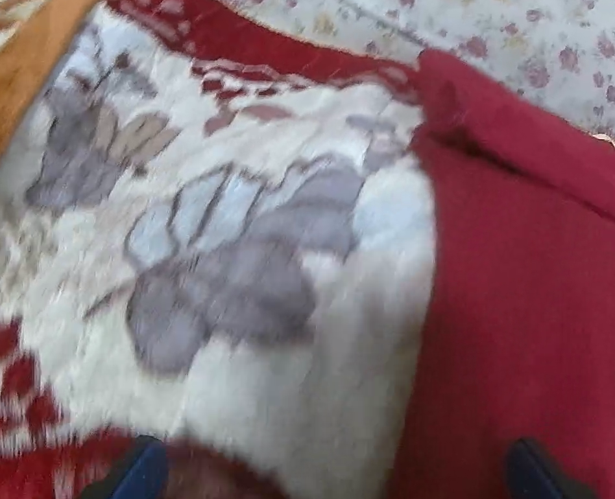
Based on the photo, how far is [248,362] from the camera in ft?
0.463

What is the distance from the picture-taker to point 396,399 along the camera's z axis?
13.5 cm

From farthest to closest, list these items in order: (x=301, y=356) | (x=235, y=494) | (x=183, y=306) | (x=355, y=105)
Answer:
(x=355, y=105)
(x=183, y=306)
(x=301, y=356)
(x=235, y=494)

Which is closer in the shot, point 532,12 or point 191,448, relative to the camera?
point 191,448

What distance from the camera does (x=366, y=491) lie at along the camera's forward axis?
115mm

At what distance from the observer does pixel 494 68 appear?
0.388m

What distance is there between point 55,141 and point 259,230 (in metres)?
0.181

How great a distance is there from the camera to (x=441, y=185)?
211 millimetres

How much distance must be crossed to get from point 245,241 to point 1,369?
0.144 m

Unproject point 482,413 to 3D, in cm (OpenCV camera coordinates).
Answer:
(6.4, 5.9, 12.7)

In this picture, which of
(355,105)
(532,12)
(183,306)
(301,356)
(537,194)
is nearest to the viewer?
(301,356)

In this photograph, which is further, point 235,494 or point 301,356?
point 301,356

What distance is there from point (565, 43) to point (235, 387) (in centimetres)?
48.6

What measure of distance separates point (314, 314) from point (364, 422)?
4.6 centimetres

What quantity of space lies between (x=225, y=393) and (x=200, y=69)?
329 millimetres

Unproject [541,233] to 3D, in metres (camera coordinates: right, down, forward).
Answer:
(0.121, -0.013, 0.183)

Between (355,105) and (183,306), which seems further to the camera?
(355,105)

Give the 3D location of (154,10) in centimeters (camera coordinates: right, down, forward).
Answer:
(-15.4, -24.7, 32.9)

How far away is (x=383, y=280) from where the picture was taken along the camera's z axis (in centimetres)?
17.0

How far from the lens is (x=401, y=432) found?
12.7 cm

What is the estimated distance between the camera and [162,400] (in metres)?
0.138

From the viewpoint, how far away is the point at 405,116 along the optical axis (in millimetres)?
291

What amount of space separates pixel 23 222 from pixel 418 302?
0.245 m
